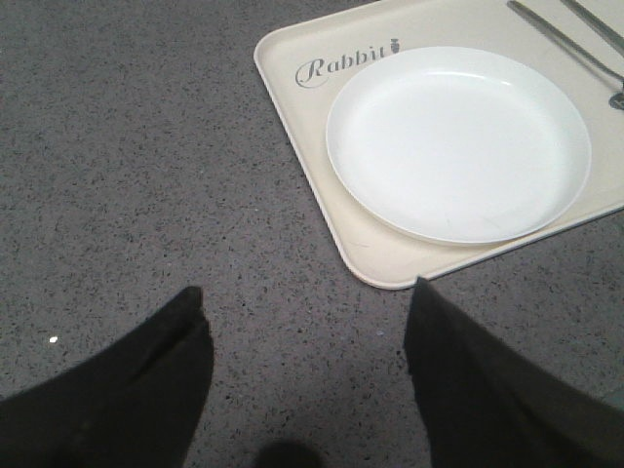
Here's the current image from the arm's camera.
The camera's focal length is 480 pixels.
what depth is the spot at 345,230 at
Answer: roughly 32.8 centimetres
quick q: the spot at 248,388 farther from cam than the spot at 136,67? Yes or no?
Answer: no
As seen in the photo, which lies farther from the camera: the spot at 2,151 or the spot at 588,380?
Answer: the spot at 2,151
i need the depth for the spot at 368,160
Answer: roughly 35.8 centimetres
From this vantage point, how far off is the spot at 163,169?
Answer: roughly 36.7 centimetres
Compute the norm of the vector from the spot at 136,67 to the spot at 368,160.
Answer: roughly 23.2 centimetres
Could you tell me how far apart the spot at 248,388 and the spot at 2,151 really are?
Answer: roughly 28.2 centimetres
